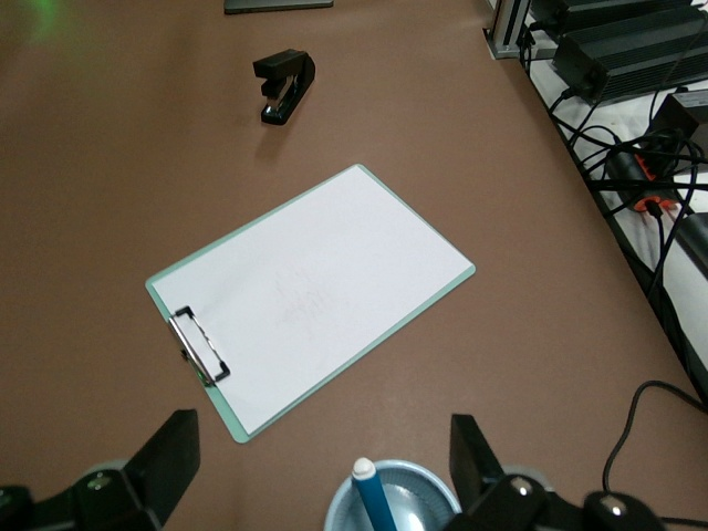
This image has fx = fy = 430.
- What distance is the blue marker near [365, 476] from the camera at? (Unit: cm) Answer in JSON.
- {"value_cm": 26.6}
- Should the hand be moved left or right to match up with the blue marker near [365, 476]? Answer in JSON.
- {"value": "right"}
